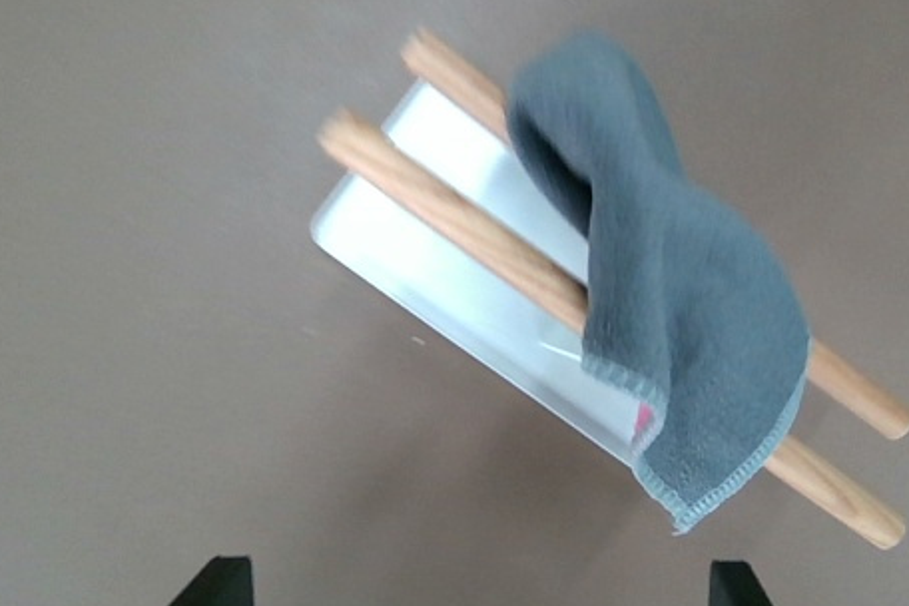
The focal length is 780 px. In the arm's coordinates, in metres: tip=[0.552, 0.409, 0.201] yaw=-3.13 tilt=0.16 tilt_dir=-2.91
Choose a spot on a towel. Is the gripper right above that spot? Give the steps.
Towel: at (678, 296)
Spot straight below the gripper: (445, 393)
Offset right in the picture ≈ 0.057 m
Offset up in the picture ≈ 0.055 m
Picture right, in the arm's axes = (cos(yaw), sin(yaw)) = (cos(-3.13), sin(-3.13)) = (-1.000, -0.012)
Picture up, in the arm's axes = (-sin(yaw), cos(yaw)) = (0.012, -1.000)
Move = offset right * picture right + offset up * picture up = 0.057 * (-1.000, -0.012) + 0.055 * (0.012, -1.000) = (-0.056, -0.056) m
Goal = tip + move = (0.552, 0.409) + (-0.056, -0.056) = (0.496, 0.353) m
Distance to move = sqrt((-0.056)^2 + (-0.056)^2) = 0.079 m
Lined up (within 0.02 m)? 0.079 >= 0.02, so no
